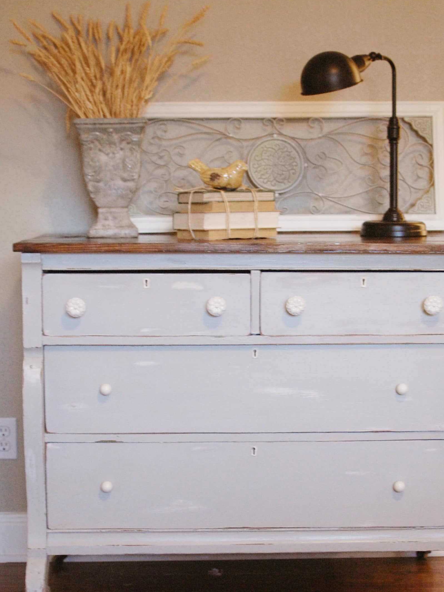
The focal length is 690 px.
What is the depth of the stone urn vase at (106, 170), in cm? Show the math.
Endpoints: (109, 118), (109, 237)
Actual size ≈ 30.5 cm
Size in pixels = 237 - 118 = 119 px
Distance from the camera = focal length · actual size / size in pixels = 690 · 30.5 / 119 = 176.8 cm
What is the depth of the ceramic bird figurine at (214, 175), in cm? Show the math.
Endpoints: (188, 166), (247, 168)
Actual size ≈ 15.4 cm
Size in pixels = √((247 - 188)² + (168 - 166)²) = 59 px
Distance from the camera = focal length · actual size / size in pixels = 690 · 15.4 / 59 = 180.1 cm
